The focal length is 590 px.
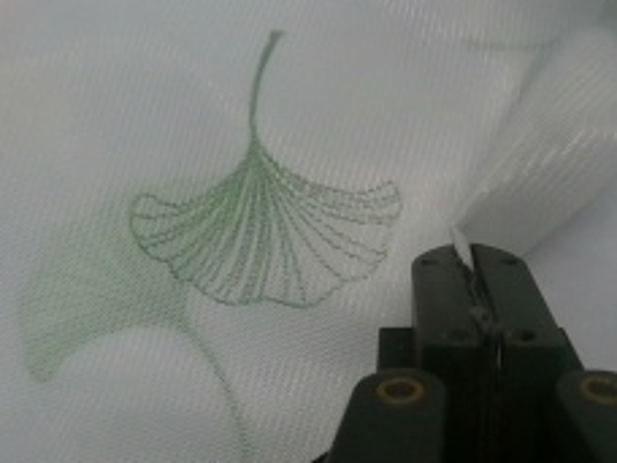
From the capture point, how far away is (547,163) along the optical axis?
10.3 cm

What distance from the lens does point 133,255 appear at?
143mm

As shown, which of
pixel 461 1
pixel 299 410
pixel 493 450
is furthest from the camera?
pixel 461 1

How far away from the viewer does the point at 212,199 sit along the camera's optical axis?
0.468ft

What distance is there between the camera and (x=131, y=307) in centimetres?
14.0

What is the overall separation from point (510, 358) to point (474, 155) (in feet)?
0.203

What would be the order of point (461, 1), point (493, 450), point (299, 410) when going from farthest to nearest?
1. point (461, 1)
2. point (299, 410)
3. point (493, 450)

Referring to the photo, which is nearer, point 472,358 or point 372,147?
point 472,358

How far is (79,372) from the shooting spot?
13.8 centimetres

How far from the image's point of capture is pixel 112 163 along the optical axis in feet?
0.497

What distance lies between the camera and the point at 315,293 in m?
0.132

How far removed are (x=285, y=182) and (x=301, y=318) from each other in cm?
3.2

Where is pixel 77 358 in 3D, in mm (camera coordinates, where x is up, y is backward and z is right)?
(-28, -139, -50)

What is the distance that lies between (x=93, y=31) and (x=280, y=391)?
103 mm

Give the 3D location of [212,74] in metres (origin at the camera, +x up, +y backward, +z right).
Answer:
(0.038, -0.152, -0.023)

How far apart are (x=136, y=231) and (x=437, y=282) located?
0.263 feet

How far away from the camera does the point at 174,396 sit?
132mm

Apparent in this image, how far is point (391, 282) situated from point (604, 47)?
64mm

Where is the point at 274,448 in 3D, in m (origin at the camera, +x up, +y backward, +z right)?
(-0.044, -0.121, -0.007)

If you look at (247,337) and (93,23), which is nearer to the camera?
(247,337)

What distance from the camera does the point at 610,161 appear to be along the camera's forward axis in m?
0.103

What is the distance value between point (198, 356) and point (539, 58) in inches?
4.05
